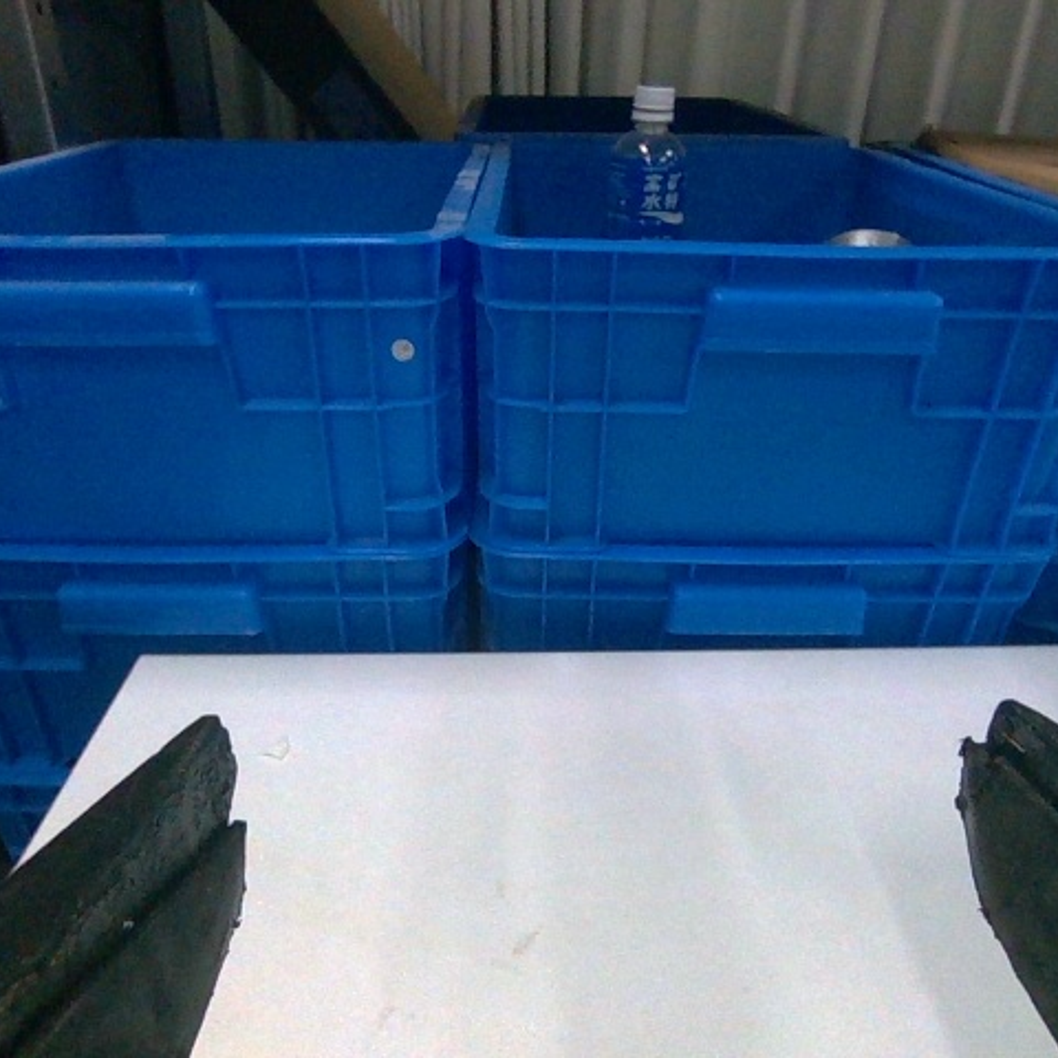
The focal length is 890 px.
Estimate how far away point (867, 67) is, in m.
1.75
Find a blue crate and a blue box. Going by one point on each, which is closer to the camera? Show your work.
Blue crate: at (748, 384), depth ≈ 41.9 cm
Blue box: at (651, 596), depth ≈ 47.9 cm
Depths: 41.9 < 47.9
Closer to the camera: blue crate
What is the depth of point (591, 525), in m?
0.46
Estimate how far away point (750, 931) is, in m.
0.33
